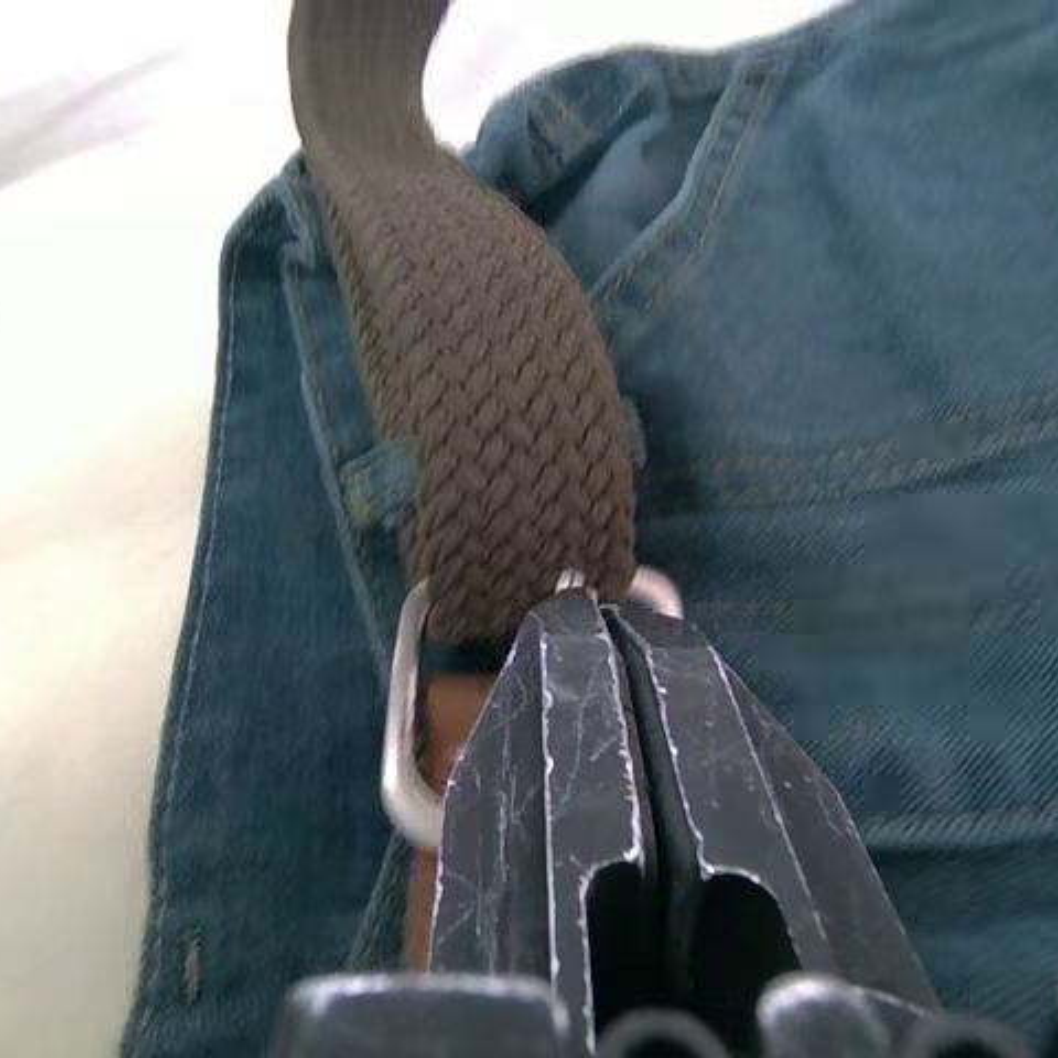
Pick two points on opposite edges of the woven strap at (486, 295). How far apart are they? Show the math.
Physical size: about 3.5 cm
Endpoints: (354, 329), (574, 274)
Size in the image = sqrt((574 - 354)^2 + (329 - 274)^2) = 227 px
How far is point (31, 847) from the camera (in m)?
0.134
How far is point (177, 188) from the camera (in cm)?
23.1
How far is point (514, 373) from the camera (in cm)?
11.3
